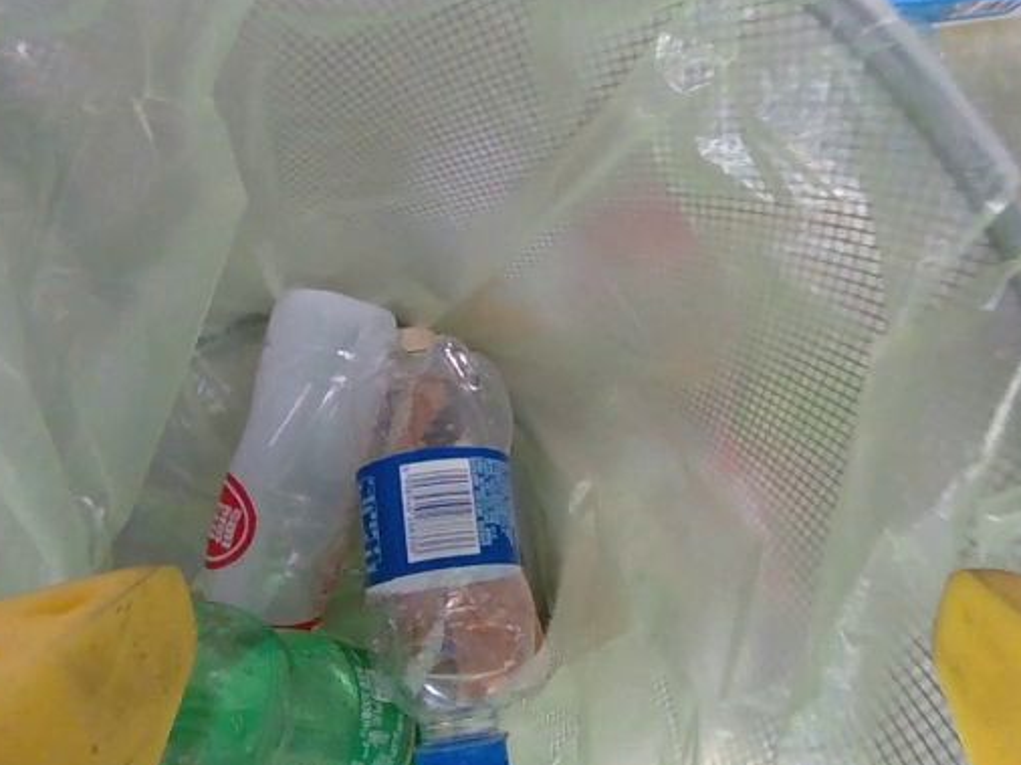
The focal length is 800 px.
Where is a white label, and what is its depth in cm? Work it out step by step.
Location: (438, 497)
Endpoints: (433, 460), (444, 558)
Size in pixels = sqrt((444 - 433)**2 + (558 - 460)**2) = 99 px
Physical size ~ 3.4 cm
Distance = focal length * physical size / size in pixels = 800 * 3.4 / 99 = 27.5 cm
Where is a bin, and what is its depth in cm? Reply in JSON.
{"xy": [541, 97], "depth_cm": 19.5}
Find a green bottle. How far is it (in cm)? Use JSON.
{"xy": [285, 715], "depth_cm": 24.2}
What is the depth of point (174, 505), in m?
0.34
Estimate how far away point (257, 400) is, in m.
0.33
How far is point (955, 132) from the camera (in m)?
0.15
